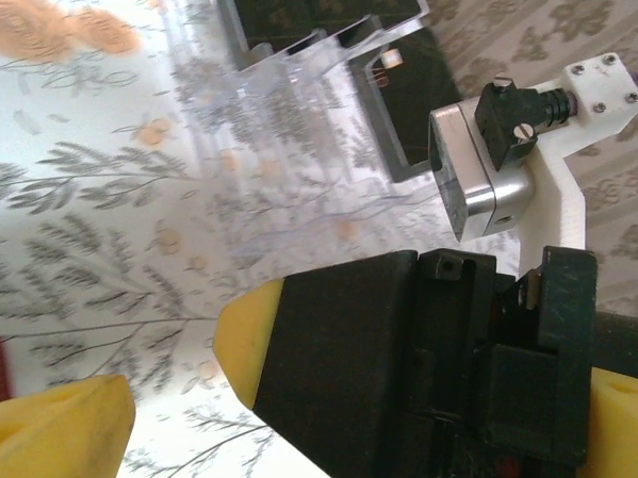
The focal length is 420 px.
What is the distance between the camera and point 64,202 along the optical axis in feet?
0.620

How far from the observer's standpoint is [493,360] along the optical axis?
81 mm

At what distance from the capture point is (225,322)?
0.433 feet

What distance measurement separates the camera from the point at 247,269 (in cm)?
23.7

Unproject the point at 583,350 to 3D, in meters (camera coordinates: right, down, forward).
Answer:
(0.051, 0.022, 0.078)

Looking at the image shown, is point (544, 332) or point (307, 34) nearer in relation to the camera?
point (544, 332)

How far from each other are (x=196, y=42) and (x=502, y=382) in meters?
0.281

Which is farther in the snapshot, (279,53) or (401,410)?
(279,53)

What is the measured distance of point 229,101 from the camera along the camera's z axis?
27.3cm

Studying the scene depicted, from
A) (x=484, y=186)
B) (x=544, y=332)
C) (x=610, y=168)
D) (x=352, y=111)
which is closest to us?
(x=544, y=332)

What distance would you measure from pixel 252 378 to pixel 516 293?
0.230 ft

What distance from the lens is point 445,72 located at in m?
0.235

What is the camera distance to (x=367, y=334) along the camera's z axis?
0.103 metres

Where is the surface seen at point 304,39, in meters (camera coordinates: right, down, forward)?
(-0.009, -0.118, 0.246)

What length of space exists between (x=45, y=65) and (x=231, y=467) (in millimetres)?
215

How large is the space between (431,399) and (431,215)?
12.02 inches

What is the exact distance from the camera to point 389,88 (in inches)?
9.59
